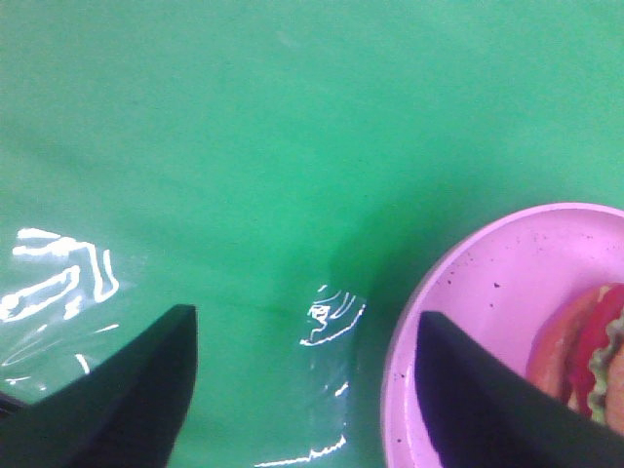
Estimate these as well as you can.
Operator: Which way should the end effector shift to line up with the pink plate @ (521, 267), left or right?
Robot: right
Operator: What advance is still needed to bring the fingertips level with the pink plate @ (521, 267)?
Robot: around 143 mm
